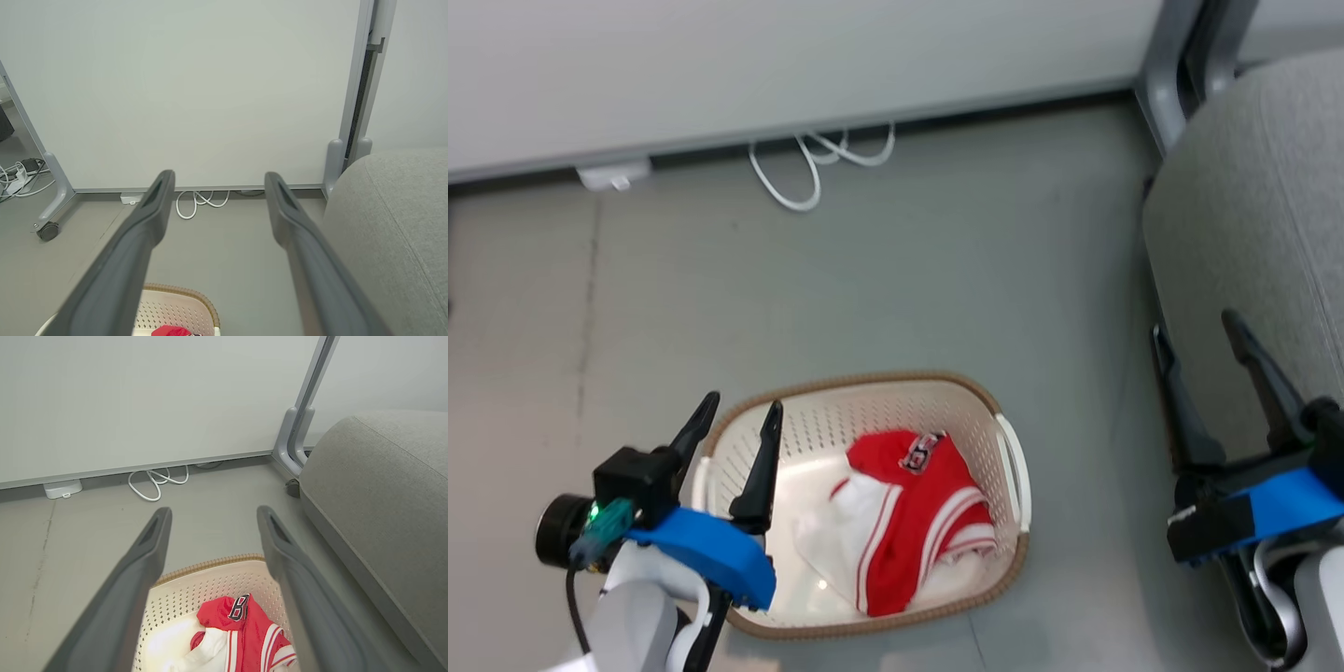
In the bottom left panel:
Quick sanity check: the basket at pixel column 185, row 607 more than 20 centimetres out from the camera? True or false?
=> True.
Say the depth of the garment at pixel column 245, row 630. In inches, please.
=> About 15.5 inches.
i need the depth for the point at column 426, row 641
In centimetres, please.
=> About 37.5 centimetres.
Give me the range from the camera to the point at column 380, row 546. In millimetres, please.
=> About 439 millimetres.
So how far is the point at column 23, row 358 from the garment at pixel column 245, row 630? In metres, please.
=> About 0.648 metres.
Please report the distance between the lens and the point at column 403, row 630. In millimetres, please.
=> About 423 millimetres.
